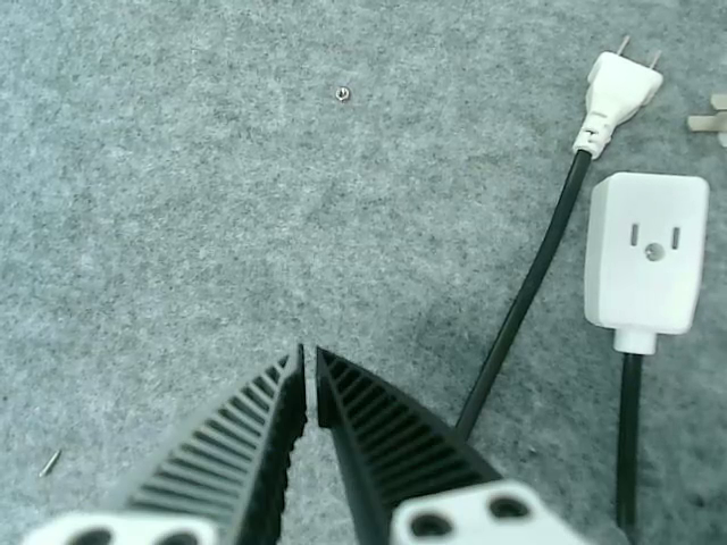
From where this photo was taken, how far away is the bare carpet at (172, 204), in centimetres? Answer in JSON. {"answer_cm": 19.9}
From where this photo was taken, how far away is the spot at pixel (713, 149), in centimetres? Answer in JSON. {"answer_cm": 18.6}
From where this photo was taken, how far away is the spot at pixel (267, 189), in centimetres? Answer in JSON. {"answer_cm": 19.7}
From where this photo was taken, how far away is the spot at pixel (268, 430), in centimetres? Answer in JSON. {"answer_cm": 9.4}
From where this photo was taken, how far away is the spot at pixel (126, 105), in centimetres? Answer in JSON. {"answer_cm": 21.1}
